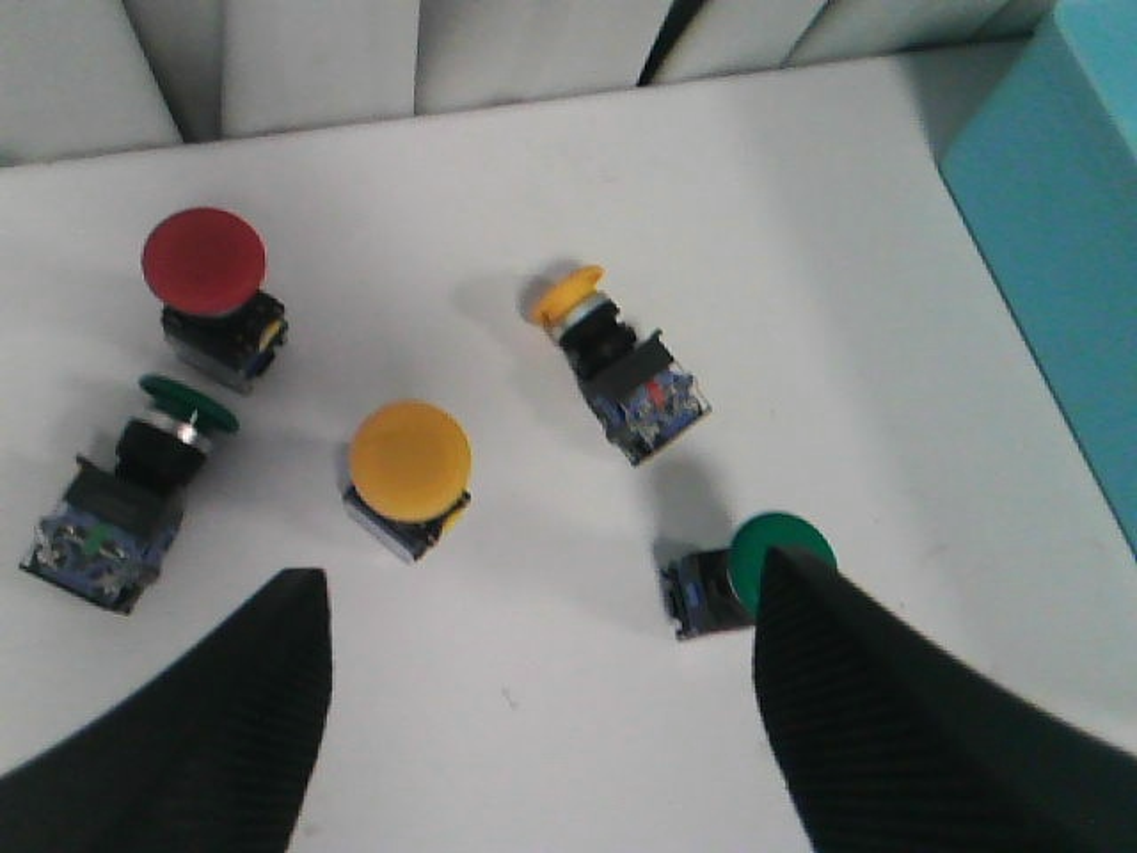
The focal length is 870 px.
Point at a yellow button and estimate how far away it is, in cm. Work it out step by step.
Position in the image: (409, 461)
Opposite edges: (409, 400), (409, 521)
Size in the image = 521 - 400 = 121 px
True size ≈ 3.9 cm
Distance from the camera = focal length · true size / size in the image = 870 · 3.9 / 121 = 28.0 cm
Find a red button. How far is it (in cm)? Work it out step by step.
Position in the image: (203, 258)
Opposite edges: (204, 208), (204, 315)
Size in the image = 315 - 208 = 107 px
True size ≈ 3.8 cm
Distance from the camera = focal length · true size / size in the image = 870 · 3.8 / 107 = 30.9 cm
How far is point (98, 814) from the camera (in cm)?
6.5
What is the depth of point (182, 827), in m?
0.07
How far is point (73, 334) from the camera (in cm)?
34.5
